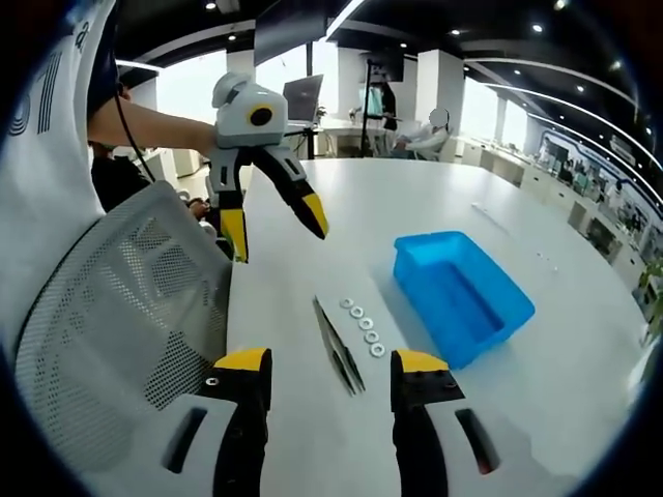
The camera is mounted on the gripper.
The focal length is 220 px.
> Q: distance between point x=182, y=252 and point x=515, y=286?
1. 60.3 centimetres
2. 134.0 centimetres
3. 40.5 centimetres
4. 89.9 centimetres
3
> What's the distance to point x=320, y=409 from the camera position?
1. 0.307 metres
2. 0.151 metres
2
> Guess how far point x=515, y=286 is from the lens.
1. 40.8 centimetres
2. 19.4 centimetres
2
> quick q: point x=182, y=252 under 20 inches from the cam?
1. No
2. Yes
2
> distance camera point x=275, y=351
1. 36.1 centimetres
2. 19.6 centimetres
2
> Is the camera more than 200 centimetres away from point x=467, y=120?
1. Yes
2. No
1
